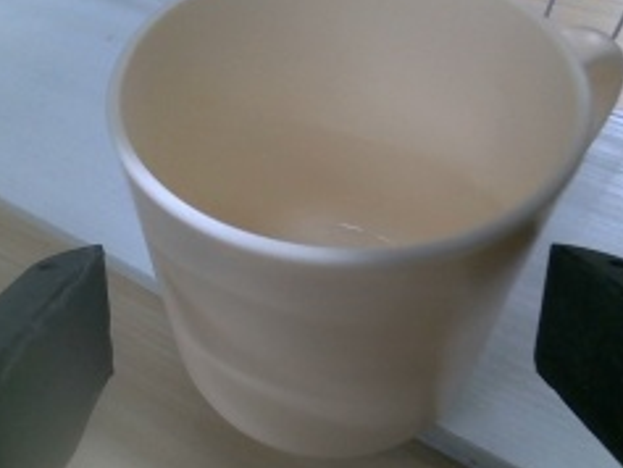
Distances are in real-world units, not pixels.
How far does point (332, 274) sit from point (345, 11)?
0.078 m

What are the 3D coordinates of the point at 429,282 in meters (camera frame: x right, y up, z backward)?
(0.018, -0.008, -0.089)

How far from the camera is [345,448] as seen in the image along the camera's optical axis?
140mm

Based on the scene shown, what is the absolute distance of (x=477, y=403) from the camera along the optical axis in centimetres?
15.9

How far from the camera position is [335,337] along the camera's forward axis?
9.7 cm

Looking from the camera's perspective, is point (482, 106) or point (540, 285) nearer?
point (482, 106)

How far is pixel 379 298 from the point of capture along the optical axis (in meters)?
0.089

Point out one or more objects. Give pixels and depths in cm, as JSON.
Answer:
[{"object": "cream mug", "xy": [348, 190], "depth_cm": 17.2}]

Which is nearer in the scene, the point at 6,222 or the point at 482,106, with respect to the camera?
the point at 482,106

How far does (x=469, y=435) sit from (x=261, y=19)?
11.8cm

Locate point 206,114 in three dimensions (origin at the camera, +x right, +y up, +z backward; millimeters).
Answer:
(-26, 29, -138)

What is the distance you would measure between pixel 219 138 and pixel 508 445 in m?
0.110

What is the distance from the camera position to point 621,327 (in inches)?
3.28

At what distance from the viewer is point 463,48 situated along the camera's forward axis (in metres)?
0.130

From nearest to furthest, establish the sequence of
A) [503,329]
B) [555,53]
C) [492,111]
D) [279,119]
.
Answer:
[555,53] < [492,111] < [279,119] < [503,329]

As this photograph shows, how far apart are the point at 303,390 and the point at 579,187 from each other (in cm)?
14.2

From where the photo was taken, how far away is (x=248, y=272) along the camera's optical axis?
0.285ft

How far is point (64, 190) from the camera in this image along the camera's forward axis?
8.09 inches
